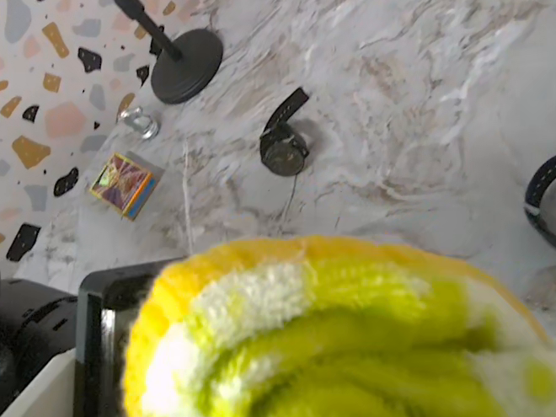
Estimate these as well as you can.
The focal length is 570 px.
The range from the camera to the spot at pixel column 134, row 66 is 875mm.
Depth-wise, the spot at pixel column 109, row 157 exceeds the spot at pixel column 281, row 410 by 686mm.
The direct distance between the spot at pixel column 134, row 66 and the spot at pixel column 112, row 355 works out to 760mm.
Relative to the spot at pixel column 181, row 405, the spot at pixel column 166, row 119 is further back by 663mm.
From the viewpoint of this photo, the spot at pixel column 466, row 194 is 493mm away.
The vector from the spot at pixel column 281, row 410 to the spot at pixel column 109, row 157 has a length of 731mm.
